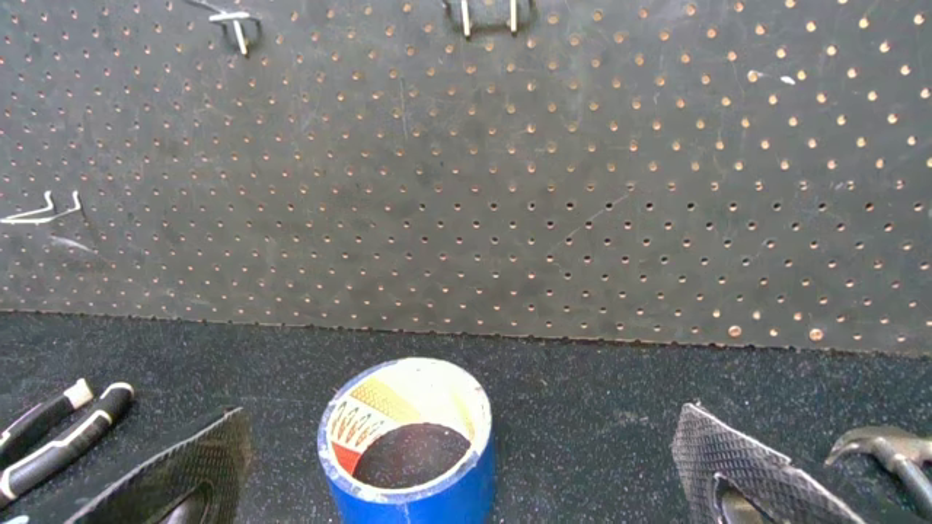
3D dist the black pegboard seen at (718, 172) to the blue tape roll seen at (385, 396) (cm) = 24.8
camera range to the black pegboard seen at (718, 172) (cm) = 30.2
